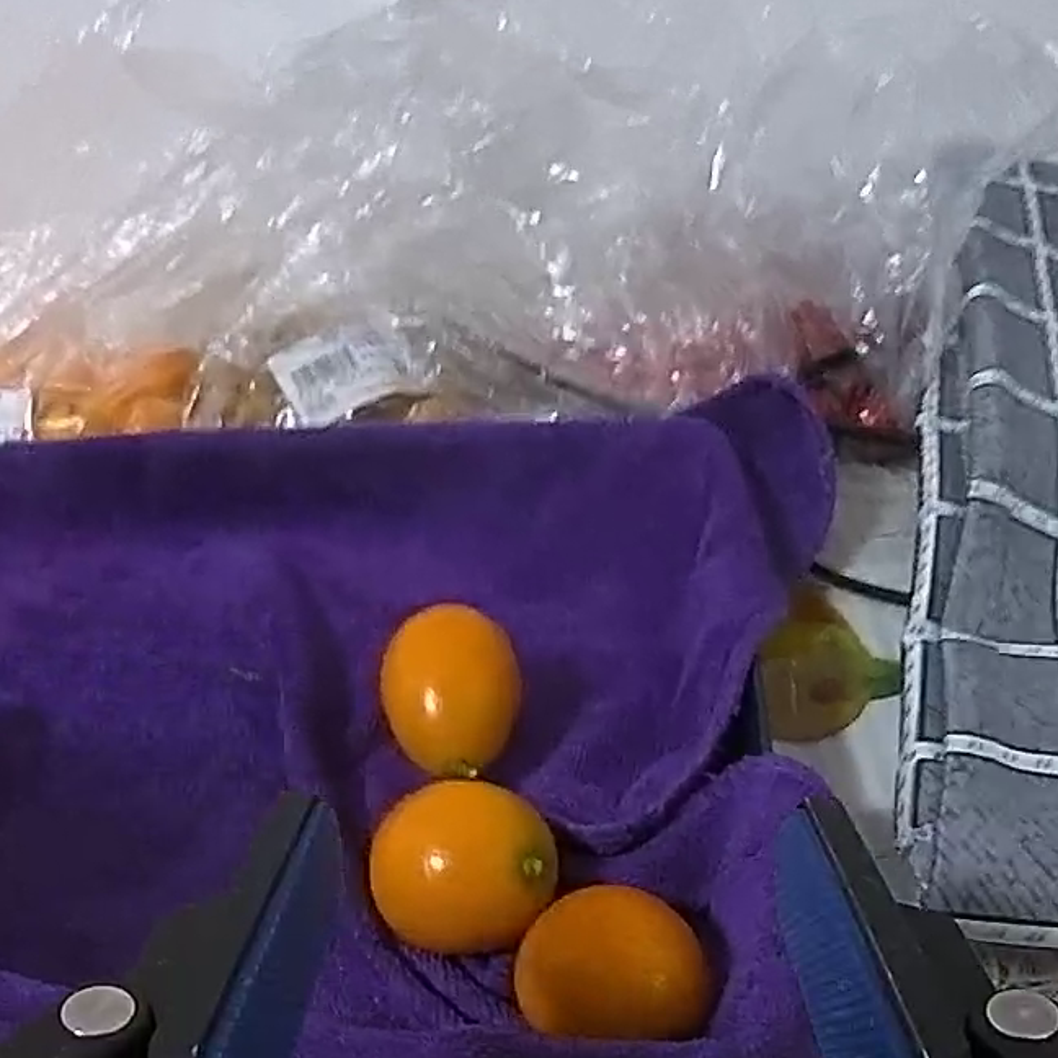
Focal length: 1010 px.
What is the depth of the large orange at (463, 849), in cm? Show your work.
Physical span ≈ 3.2 cm
Opposite edges: (463, 779), (463, 954)
Span in pixels = 954 - 779 = 175 px
Distance = focal length · physical span / span in pixels = 1010 · 3.2 / 175 = 18.5 cm
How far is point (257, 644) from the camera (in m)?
0.27
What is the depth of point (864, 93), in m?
0.27
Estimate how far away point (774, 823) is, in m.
0.17
